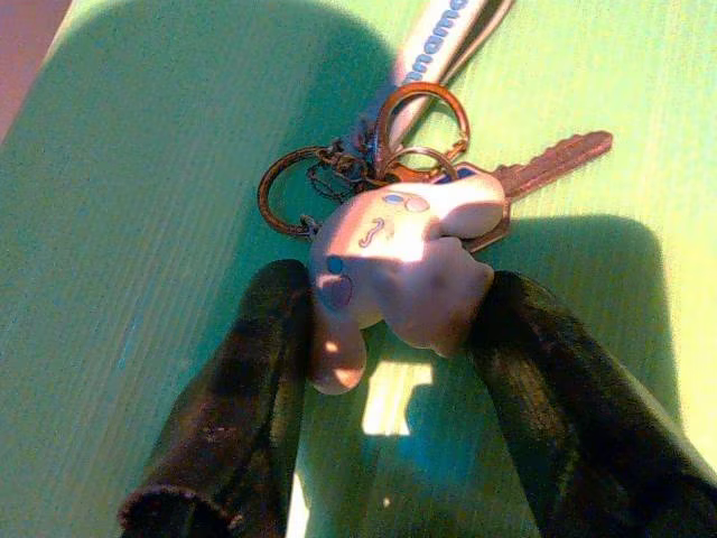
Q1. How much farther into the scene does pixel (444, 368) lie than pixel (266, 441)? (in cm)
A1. 3.6 cm.

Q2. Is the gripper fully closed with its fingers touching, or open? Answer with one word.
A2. Open

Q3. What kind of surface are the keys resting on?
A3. A flat green surface

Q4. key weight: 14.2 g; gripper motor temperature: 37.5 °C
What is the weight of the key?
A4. The key weighs 14.2 g.

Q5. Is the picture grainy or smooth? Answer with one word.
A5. Grainy

